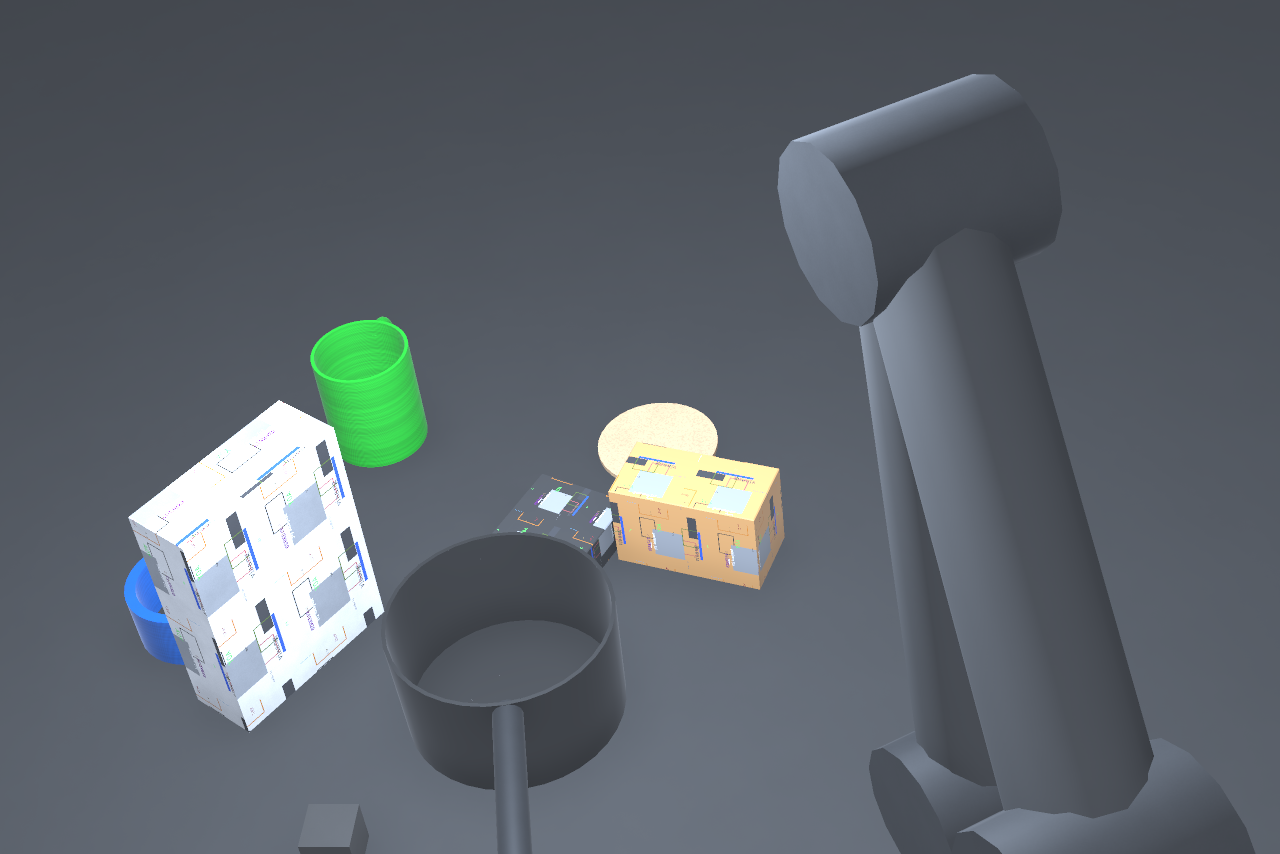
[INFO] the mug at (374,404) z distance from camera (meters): 1.63
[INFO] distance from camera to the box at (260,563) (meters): 1.40
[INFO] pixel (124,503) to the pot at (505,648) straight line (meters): 0.40
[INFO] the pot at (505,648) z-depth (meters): 1.49
